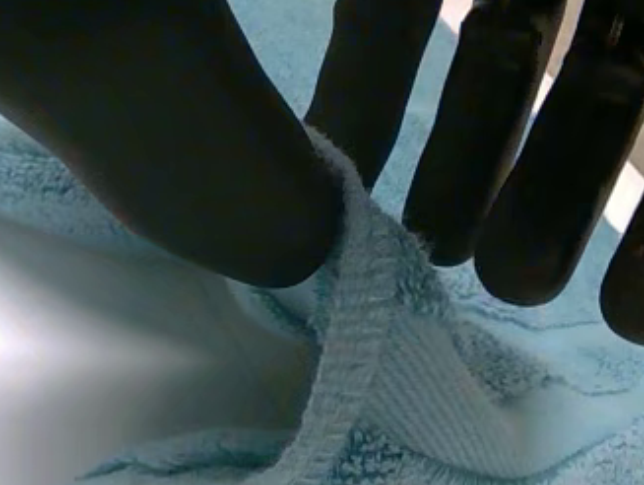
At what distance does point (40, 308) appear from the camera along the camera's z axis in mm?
186

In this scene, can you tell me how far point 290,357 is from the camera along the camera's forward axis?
0.21 m

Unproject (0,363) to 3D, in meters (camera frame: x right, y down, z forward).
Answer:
(-0.068, 0.026, 0.171)

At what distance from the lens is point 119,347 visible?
0.19 meters

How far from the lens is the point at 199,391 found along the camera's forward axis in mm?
191

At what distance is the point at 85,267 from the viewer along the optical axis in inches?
7.86

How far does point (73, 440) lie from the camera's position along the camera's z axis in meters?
0.17

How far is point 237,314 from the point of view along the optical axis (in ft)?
0.70

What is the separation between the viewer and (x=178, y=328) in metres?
0.20

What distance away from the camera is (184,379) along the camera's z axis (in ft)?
0.63

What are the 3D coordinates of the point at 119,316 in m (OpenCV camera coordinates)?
(-0.049, 0.018, 0.194)
